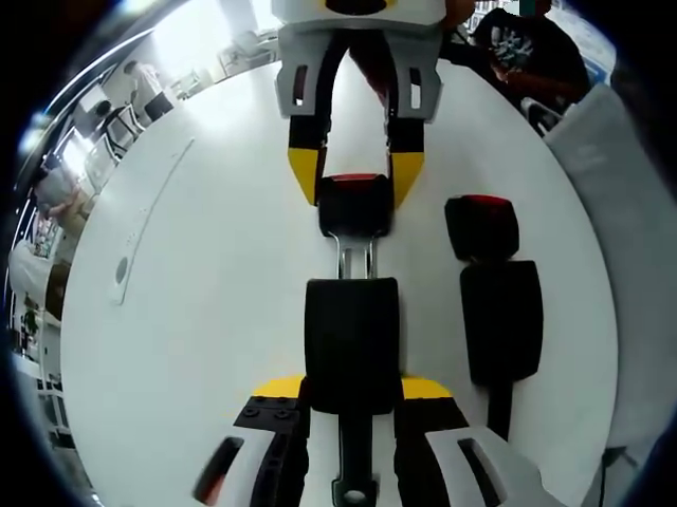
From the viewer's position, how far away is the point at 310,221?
0.541ft

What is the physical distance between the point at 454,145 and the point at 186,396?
0.335 meters

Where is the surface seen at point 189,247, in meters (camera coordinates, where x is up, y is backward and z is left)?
(0.021, -0.171, 0.149)

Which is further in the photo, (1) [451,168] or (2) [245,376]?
(1) [451,168]

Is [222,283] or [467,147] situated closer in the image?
[222,283]

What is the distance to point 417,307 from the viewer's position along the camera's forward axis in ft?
0.439

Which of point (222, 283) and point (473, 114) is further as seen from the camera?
point (473, 114)

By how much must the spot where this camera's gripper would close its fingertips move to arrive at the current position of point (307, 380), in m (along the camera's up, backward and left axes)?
(0.005, 0.018, 0.024)

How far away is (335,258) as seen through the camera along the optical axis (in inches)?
5.96

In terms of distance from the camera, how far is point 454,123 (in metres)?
0.202

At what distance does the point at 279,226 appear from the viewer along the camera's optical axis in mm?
166

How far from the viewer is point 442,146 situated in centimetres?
18.6

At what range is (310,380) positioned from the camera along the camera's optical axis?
0.099 m

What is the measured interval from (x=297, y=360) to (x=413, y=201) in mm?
140

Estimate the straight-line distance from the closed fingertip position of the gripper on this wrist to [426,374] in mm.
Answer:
43

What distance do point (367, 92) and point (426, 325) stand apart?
30.5 centimetres

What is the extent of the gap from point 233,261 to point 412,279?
5.25 inches

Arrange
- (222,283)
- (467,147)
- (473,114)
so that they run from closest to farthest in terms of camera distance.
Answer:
1. (222,283)
2. (467,147)
3. (473,114)

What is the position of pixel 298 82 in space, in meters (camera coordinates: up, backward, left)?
(0.115, -0.100, 0.031)

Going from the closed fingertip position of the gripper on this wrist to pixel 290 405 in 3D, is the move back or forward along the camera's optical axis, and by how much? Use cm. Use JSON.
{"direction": "back", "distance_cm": 4.1}

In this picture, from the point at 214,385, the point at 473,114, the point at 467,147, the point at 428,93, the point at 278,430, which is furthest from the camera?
the point at 473,114

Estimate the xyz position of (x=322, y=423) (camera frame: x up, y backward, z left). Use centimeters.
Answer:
(-9.3, -11.3, 1.7)

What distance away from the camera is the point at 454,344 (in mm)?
122

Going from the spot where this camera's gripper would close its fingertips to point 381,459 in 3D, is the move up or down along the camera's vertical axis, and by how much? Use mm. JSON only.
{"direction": "down", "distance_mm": 58}

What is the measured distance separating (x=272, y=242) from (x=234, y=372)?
0.099 m

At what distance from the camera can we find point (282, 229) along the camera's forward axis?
16.5 centimetres

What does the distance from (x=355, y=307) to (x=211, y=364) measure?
119 mm
